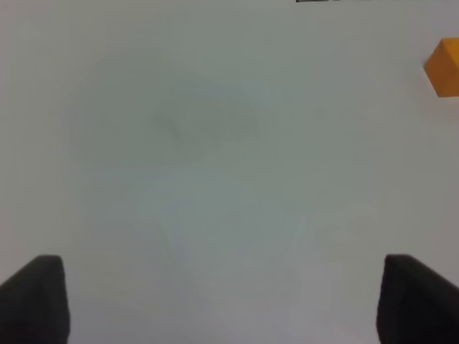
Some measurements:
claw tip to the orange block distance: 38.3 cm.
